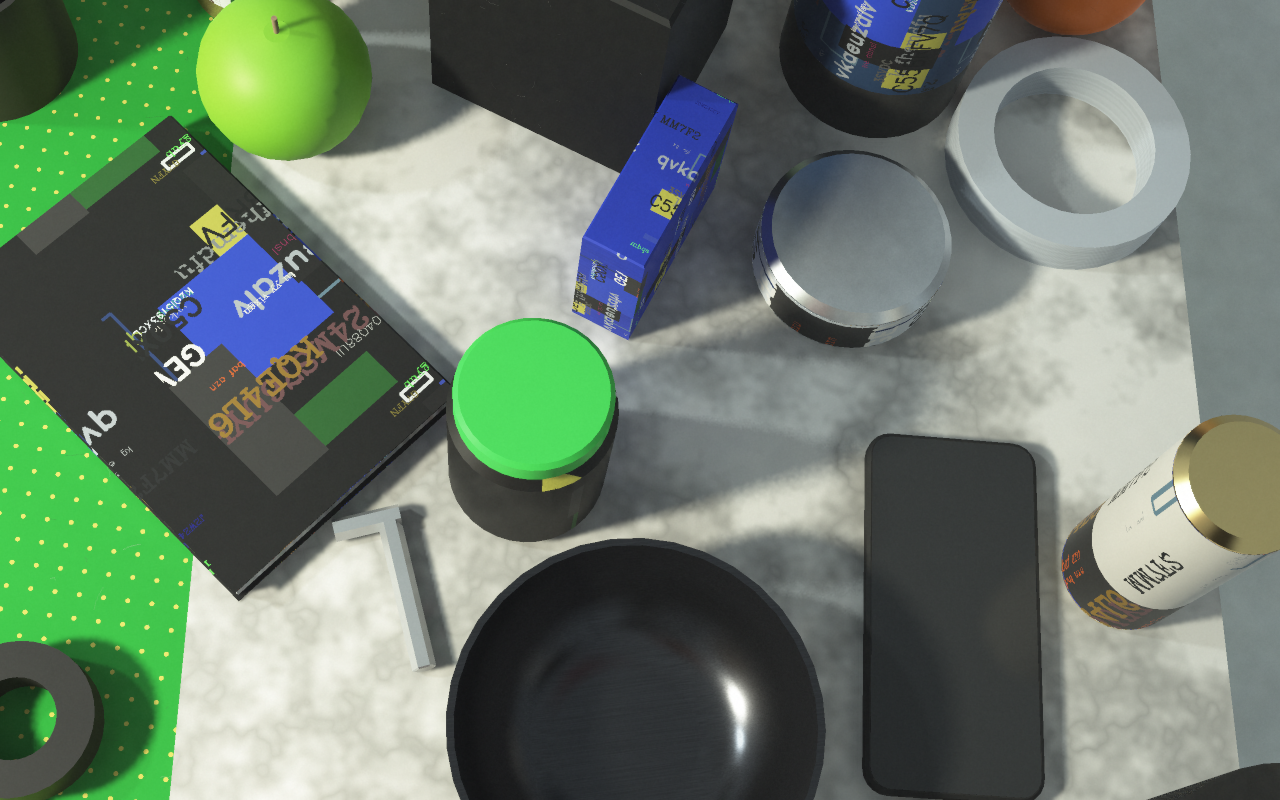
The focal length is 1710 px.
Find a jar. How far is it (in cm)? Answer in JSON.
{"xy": [530, 429], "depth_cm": 63.6}
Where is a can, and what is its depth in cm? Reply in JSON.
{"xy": [850, 248], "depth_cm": 74.5}
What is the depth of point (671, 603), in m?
0.70
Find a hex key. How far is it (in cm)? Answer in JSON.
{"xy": [398, 576], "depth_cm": 70.4}
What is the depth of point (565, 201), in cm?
77.9
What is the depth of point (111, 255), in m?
0.73
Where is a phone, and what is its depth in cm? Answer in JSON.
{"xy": [951, 620], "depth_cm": 71.9}
